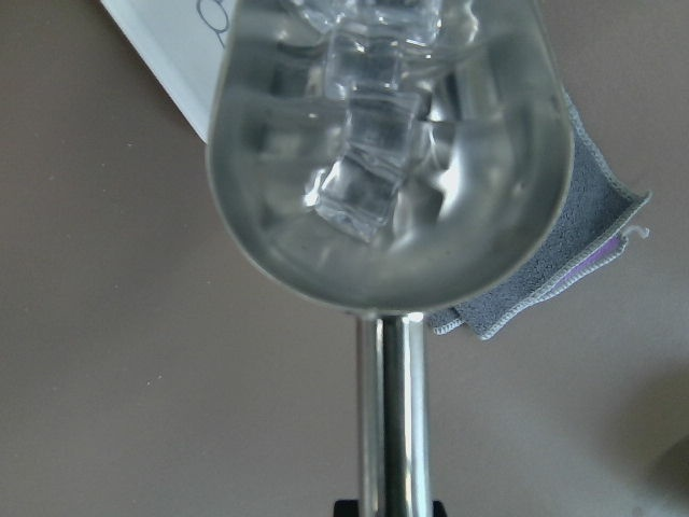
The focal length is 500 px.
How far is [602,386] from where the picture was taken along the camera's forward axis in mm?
344

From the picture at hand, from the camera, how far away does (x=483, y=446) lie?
0.347 meters

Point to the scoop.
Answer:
(388, 163)

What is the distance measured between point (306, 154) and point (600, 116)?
224 mm

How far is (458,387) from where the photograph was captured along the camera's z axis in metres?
0.333

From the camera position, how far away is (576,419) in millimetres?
348

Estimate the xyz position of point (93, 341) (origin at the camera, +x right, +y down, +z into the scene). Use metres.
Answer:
(-0.153, 0.051, 0.301)

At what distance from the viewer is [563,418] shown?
1.139 ft

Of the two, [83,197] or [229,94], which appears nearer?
[229,94]

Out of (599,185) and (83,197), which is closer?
(83,197)

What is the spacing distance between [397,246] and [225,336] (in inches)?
7.80

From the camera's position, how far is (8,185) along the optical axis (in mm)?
273

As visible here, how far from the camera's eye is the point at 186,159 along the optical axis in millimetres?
279

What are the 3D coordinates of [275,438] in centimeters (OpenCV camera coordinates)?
(-4.7, 12.0, 32.9)

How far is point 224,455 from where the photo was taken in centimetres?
32.9

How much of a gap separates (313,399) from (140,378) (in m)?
0.109

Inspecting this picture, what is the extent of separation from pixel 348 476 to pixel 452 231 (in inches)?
10.02

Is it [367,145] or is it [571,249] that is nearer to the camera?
[367,145]
